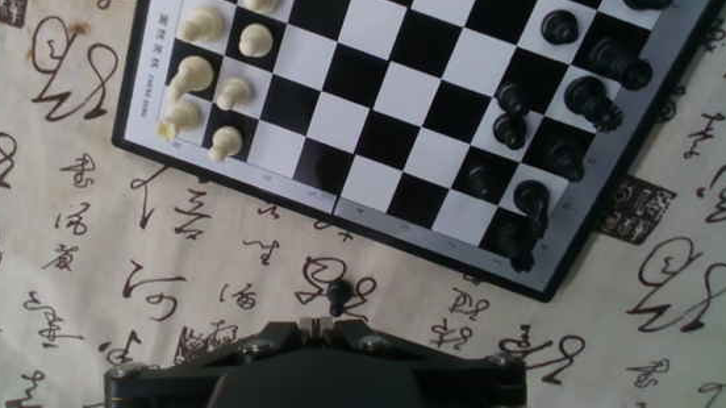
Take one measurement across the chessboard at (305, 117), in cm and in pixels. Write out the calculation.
True size ≈ 23.3 cm
Opposite edges: (117, 117), (654, 117)
Size in the image = 654 - 117 = 537 px
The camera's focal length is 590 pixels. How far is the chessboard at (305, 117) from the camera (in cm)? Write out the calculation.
Depth = focal length * true size / size in the image = 590 * 23.3 / 537 = 25.6 cm
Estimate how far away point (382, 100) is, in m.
0.255
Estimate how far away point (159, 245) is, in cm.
31.5
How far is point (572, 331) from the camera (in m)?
0.299
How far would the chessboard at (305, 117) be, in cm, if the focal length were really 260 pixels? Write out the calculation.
Depth = focal length * true size / size in the image = 260 * 23.3 / 537 = 11.3 cm
